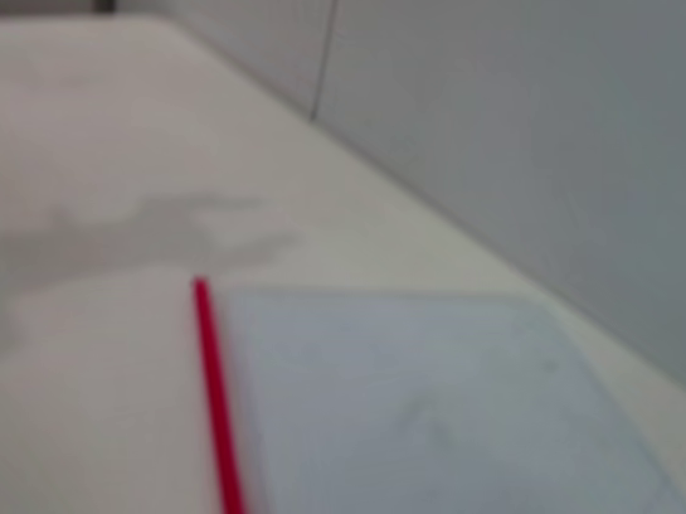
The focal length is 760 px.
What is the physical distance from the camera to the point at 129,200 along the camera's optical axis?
1.690 ft

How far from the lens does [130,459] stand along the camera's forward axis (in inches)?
13.47

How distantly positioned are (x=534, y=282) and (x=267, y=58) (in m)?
0.342

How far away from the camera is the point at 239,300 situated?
45.0 centimetres

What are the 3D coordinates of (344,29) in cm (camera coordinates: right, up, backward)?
(0.1, 18.7, -62.9)

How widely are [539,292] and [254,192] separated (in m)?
0.216

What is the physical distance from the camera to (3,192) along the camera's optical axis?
49.3 cm

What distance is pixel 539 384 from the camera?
443 mm

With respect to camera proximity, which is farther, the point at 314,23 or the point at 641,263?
the point at 314,23

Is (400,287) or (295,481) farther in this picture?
(400,287)

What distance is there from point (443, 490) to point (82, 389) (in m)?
0.178

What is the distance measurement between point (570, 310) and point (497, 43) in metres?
0.187

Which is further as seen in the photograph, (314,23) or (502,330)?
(314,23)

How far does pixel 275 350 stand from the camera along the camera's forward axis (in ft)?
1.377

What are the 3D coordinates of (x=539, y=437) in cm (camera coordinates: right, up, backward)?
(10.4, -9.6, -40.5)

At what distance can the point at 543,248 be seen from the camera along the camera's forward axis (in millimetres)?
523

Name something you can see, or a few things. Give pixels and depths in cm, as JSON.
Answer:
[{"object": "zipper strip", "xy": [220, 417], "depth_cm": 37.1}, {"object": "bag", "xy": [446, 428], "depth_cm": 39.6}]

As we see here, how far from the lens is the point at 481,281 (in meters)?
0.523
